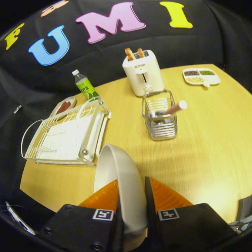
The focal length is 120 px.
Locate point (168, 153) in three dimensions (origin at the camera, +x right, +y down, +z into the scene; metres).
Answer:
(0.096, 0.071, 0.258)

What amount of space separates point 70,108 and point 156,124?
52.0 centimetres

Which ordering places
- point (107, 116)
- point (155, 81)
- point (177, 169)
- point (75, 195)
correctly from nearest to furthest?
point (177, 169) < point (75, 195) < point (155, 81) < point (107, 116)

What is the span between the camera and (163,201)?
77mm

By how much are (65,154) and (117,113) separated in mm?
256

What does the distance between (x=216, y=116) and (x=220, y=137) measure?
2.99 inches

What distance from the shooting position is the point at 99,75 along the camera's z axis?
0.704m

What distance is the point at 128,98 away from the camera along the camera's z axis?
0.480 meters

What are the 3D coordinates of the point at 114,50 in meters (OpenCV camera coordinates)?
(-0.076, -0.496, 0.565)

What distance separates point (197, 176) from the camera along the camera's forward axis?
193 mm

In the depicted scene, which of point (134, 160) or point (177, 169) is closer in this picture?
point (177, 169)

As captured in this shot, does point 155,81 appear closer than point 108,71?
Yes

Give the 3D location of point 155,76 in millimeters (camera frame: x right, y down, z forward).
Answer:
(98, -195, 372)

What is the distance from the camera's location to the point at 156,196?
3.42 inches

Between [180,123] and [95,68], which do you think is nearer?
[180,123]

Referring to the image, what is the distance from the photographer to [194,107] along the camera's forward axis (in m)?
0.316

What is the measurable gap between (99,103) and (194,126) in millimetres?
305

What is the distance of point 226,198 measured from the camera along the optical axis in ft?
0.415

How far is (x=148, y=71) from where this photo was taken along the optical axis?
14.06 inches

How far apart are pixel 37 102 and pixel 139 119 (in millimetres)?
1015

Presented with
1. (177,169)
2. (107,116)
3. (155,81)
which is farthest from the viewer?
(107,116)

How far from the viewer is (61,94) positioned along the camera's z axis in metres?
0.828

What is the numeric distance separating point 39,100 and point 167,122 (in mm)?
1089
